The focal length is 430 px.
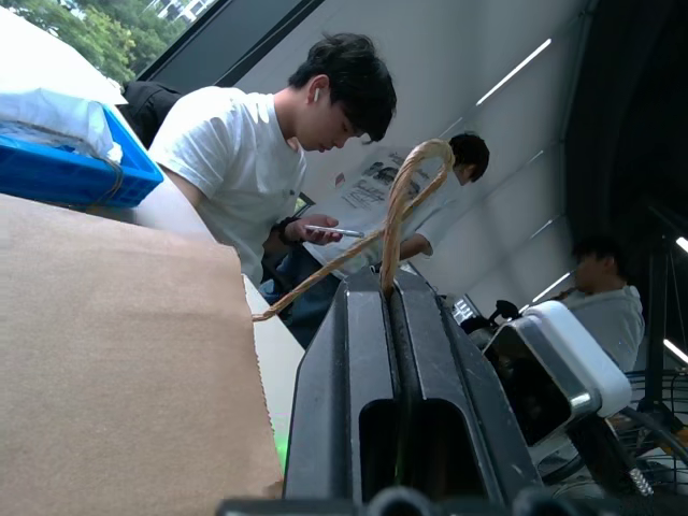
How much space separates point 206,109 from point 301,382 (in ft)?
2.964

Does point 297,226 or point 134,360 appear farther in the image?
point 297,226

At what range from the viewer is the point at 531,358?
0.152 metres

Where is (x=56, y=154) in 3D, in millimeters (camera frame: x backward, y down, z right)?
(-364, -90, -251)

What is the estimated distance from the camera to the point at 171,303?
0.148 metres

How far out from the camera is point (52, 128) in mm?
373

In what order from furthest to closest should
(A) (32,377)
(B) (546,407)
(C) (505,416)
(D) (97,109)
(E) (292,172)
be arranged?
(E) (292,172)
(D) (97,109)
(B) (546,407)
(A) (32,377)
(C) (505,416)

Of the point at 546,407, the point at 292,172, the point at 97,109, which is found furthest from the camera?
the point at 292,172

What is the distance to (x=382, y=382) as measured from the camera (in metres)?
0.062

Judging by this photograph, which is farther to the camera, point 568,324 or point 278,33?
point 278,33

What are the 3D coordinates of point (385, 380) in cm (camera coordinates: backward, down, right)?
(-6.2, 1.8, 0.6)

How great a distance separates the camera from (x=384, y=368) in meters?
0.064

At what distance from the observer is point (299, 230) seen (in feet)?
3.555

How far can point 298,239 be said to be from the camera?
3.568 ft

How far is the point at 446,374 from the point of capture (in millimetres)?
64

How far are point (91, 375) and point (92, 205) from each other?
15.89 inches

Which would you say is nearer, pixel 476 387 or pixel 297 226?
pixel 476 387

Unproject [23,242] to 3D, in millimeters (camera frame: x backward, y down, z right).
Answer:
(-135, -5, -104)

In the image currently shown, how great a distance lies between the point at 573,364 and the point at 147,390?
0.456ft

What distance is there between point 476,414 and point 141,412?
0.332ft

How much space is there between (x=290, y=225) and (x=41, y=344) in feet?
3.253

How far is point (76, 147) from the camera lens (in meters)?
0.406

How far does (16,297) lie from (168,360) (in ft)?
0.151
